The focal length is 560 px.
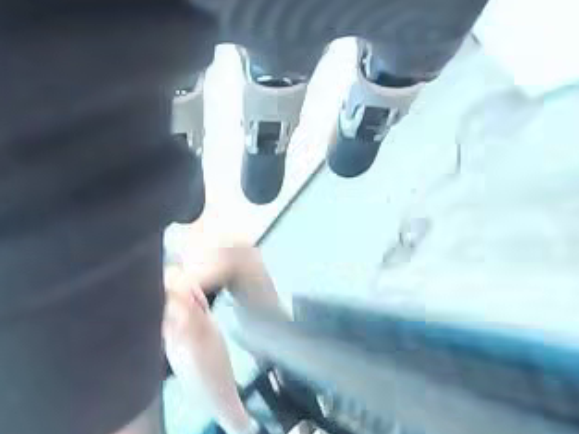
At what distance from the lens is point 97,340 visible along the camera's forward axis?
3.05 inches

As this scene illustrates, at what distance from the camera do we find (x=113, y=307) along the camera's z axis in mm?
77

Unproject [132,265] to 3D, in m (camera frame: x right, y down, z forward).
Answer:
(-0.022, 0.006, 0.076)

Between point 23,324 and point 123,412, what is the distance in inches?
1.10

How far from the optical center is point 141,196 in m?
0.066

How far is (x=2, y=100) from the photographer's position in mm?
49

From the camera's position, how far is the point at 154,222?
7.0 cm

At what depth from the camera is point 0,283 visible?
0.204ft

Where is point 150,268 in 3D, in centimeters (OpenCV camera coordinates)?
(-2.0, 0.7, 8.2)

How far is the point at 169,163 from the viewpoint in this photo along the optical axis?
6.9cm

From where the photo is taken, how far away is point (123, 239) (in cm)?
6.8

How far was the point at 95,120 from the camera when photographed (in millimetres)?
56

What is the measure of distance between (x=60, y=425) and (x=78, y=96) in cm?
5.4

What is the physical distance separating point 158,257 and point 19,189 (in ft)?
0.098

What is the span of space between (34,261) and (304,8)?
1.88 inches

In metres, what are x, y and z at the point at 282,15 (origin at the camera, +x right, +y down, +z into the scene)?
(-0.002, -0.026, 0.080)
